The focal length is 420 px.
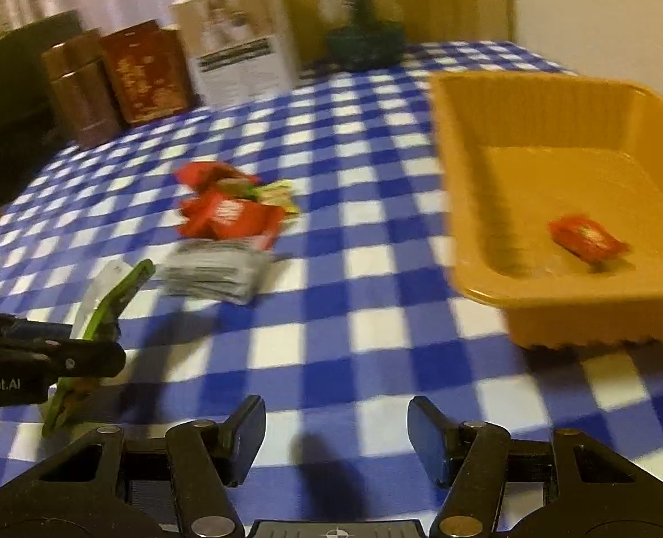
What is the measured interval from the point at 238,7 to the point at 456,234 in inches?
19.66

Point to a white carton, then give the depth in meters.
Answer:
(239, 45), 0.521 meters

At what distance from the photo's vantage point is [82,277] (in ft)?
1.056

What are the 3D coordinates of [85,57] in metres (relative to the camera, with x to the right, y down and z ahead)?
(-0.389, -0.347, 0.531)

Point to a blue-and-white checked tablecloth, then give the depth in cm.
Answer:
(337, 320), 22.9 cm

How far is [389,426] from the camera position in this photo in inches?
6.84

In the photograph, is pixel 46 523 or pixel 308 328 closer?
pixel 46 523

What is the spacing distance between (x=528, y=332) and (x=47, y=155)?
40.09 inches

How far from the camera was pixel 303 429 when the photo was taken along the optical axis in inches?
7.13

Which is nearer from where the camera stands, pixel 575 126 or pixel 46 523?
pixel 46 523

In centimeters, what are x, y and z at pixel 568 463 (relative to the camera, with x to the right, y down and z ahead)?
(4.7, 3.7, 6.7)

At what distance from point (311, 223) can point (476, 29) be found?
59.4 cm

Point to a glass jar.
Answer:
(360, 17)

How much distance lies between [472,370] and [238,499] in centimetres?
12.2

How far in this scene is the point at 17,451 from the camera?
7.57 inches

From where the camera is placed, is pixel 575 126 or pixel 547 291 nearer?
pixel 547 291

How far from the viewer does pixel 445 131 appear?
0.238 meters

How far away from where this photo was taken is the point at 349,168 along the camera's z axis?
0.361 meters

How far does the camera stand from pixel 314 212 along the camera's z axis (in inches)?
12.43

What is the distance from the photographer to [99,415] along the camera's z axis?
207 millimetres

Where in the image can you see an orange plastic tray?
(479, 207)
